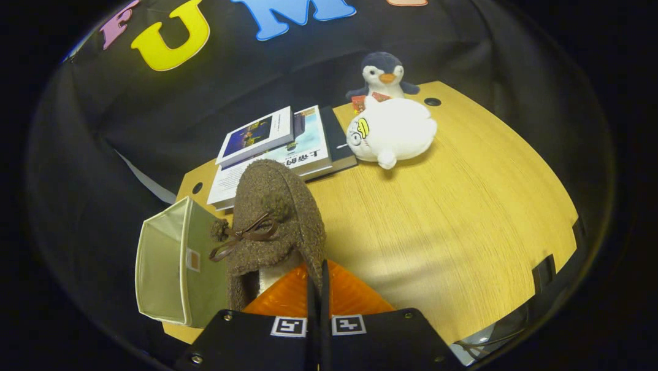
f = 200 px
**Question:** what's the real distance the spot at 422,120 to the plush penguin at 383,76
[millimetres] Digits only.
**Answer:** 151

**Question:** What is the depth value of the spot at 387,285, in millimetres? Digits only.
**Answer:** 272

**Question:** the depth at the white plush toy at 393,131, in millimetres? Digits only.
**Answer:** 363

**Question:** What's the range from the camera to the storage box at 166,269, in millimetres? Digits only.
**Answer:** 314

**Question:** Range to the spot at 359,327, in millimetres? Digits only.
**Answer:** 61

